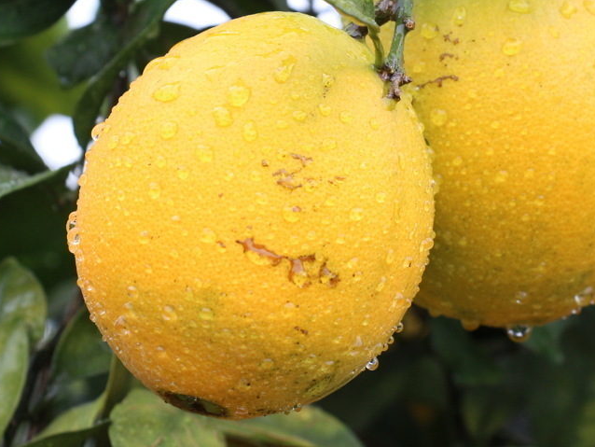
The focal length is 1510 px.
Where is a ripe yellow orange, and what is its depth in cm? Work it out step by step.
Position in the image: (253, 217)
Edges: (199, 409), (310, 20)
Span in the image = sqrt((310 - 199)^2 + (409 - 20)^2) = 405 px
Physical span: about 8.3 cm
Depth = focal length * physical span / span in the image = 1510 * 8.3 / 405 = 30.9 cm
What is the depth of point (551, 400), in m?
0.505
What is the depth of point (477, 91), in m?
0.332
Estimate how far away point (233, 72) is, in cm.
30.9
